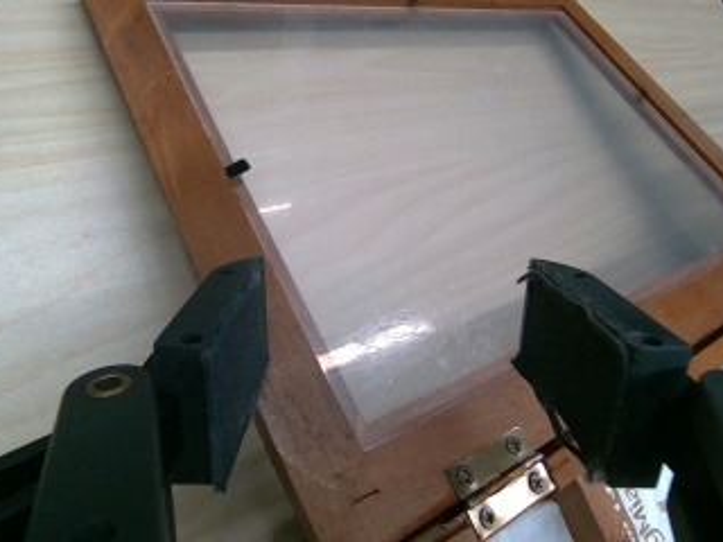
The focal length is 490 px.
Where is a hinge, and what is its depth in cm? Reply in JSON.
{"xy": [500, 479], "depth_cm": 10.9}
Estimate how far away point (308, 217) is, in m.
0.17
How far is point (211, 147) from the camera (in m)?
0.14
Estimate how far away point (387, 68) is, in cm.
22.0
